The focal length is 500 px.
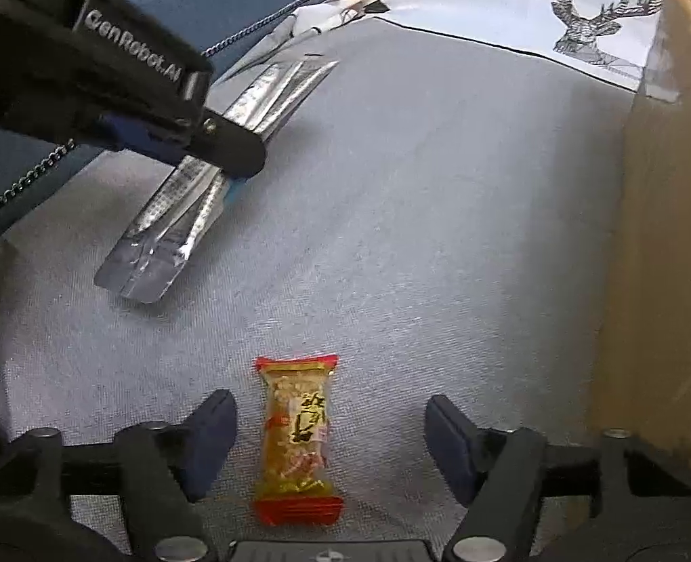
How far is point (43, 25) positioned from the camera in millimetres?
84

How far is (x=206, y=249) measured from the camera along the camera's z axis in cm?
24.1

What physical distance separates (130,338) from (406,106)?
0.791 ft

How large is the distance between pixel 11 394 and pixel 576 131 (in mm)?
373

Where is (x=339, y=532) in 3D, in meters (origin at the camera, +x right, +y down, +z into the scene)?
(-0.002, 0.084, 0.155)

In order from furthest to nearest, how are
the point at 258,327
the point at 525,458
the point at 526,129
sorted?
the point at 526,129, the point at 258,327, the point at 525,458

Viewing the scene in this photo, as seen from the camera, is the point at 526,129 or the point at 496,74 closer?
the point at 526,129

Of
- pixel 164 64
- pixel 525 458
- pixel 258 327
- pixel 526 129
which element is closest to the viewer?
pixel 525 458

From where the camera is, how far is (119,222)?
24.7 centimetres

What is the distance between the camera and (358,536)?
0.505ft

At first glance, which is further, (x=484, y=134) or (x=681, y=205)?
(x=484, y=134)

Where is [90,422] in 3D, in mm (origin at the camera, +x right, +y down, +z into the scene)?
(-99, 55, 175)

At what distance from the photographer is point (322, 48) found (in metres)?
0.414

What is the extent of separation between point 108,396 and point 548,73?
1.317 ft

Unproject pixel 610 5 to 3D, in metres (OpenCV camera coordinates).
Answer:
(0.290, -0.298, 0.437)

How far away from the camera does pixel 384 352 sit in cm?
20.4

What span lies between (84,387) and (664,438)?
0.201m

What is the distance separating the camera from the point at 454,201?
0.269 meters

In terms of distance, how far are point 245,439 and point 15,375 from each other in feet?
0.356

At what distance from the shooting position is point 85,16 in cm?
9.1

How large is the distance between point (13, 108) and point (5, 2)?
55 mm

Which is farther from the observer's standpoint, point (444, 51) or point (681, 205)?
point (444, 51)

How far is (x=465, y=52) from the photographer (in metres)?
0.407
